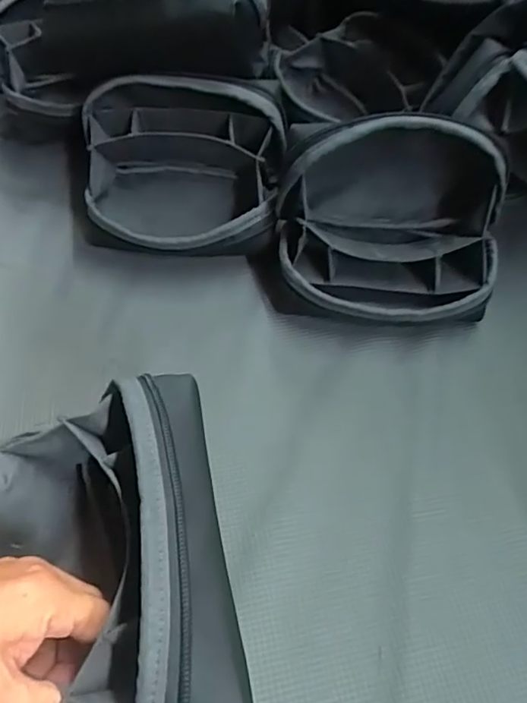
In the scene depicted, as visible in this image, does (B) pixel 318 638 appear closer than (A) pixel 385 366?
Yes

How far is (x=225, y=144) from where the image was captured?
1.472 ft

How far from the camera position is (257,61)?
1.573 ft

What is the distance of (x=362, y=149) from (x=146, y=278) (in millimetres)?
208

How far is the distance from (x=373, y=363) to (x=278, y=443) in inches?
3.83

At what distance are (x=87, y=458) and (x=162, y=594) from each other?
12.0cm

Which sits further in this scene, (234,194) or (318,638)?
(234,194)

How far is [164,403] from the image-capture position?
0.858 feet

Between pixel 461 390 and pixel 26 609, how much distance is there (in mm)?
311

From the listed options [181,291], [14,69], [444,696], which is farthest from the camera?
[14,69]

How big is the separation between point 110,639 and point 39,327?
0.298 meters

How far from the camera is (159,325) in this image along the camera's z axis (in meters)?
0.446

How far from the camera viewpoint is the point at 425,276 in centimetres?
41.6

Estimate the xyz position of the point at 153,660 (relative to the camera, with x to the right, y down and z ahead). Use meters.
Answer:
(-0.039, 0.109, 0.193)

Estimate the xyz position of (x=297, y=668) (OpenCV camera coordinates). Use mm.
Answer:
(18, 171, 297)

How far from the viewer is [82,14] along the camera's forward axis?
0.419m

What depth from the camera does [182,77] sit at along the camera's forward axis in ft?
1.445

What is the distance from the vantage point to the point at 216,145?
0.454 m

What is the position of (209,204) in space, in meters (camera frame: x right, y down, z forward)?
(-0.049, -0.133, 0.495)

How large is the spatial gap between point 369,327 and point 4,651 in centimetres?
31.4

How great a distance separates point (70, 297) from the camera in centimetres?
47.2

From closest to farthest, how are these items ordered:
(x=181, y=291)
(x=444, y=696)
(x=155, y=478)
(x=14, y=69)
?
(x=155, y=478) < (x=444, y=696) < (x=181, y=291) < (x=14, y=69)

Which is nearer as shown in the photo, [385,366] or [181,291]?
[385,366]
